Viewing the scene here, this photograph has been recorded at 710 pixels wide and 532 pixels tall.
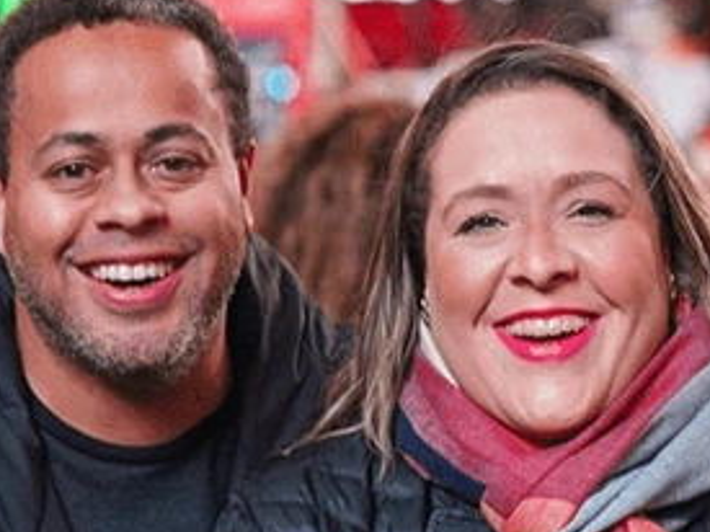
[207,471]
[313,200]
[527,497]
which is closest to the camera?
[527,497]

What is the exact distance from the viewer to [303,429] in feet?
14.3

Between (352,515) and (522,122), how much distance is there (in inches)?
23.6

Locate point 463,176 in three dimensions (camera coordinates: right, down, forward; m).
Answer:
(0.15, -0.12, 3.76)

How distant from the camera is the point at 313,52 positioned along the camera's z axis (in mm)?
14006

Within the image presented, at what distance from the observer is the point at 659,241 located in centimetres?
379

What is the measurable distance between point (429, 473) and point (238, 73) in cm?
98

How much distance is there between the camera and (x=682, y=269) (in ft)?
12.7

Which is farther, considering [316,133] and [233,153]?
[316,133]

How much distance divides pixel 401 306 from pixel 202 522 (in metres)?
0.55

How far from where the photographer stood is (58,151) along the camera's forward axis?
414cm

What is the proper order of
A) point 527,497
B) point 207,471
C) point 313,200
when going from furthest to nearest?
1. point 313,200
2. point 207,471
3. point 527,497

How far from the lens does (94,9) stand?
424 centimetres

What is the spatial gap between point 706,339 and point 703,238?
19 centimetres

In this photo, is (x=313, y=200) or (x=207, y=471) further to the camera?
(x=313, y=200)

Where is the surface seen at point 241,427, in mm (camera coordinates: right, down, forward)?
(-184, 261, 4342)

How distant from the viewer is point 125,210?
4059 millimetres

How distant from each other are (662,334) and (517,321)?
0.74ft

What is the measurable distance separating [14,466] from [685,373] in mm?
1062

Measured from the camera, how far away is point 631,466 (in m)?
3.61

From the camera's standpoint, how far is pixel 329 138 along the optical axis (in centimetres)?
648

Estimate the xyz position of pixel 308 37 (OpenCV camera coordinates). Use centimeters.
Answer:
(-24, -117, 1377)

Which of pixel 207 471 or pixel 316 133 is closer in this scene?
pixel 207 471
